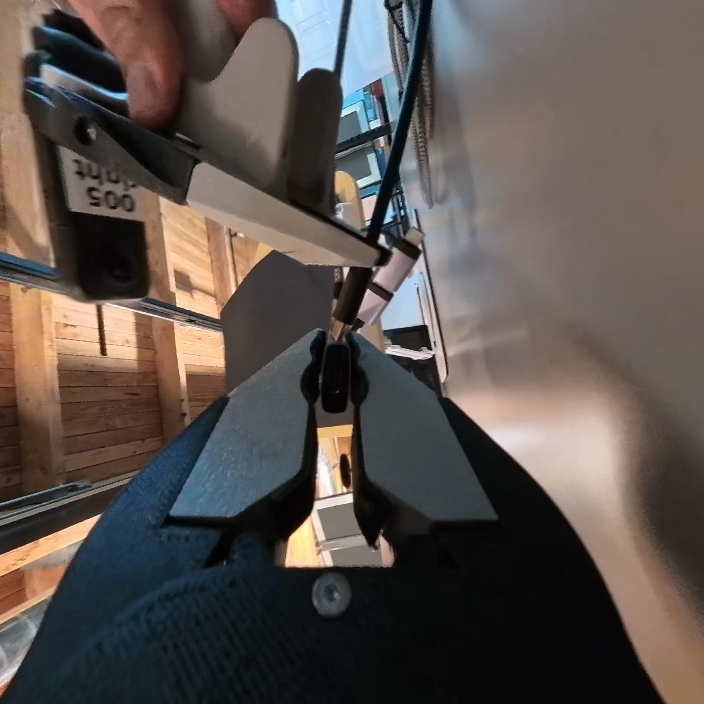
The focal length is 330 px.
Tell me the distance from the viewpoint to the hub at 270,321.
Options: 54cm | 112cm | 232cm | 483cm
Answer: 54cm
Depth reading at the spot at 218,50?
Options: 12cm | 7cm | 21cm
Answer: 12cm
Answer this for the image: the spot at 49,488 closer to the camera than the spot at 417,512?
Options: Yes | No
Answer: No
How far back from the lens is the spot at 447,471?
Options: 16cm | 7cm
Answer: 7cm
